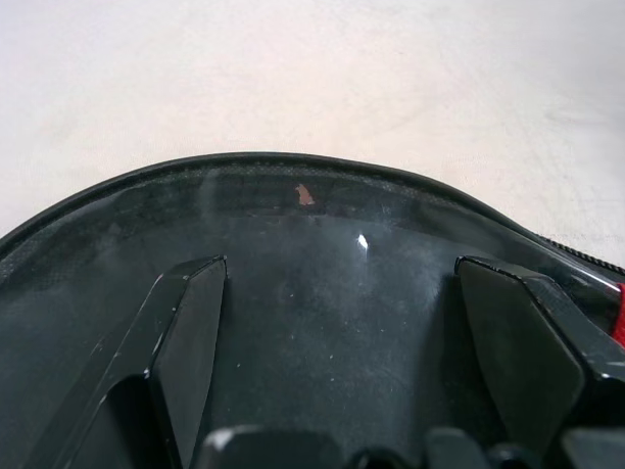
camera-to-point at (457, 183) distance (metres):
0.126
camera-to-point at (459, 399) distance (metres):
0.085
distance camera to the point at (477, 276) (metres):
0.095
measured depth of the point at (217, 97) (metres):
0.161
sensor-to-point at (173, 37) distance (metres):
0.189
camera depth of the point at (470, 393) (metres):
0.085
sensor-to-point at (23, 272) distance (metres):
0.108
